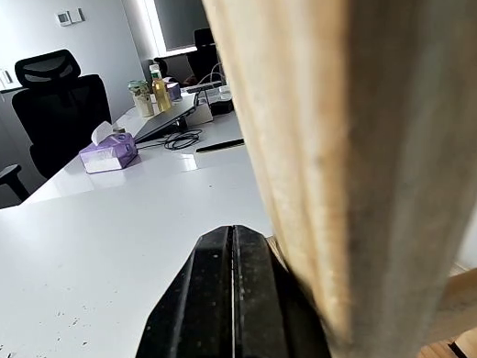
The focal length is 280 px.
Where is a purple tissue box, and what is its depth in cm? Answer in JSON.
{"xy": [116, 151], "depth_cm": 68.7}
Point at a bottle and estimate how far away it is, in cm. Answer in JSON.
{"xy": [159, 87], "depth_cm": 117.1}
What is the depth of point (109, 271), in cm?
35.5
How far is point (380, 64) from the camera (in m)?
0.04
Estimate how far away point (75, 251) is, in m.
0.41
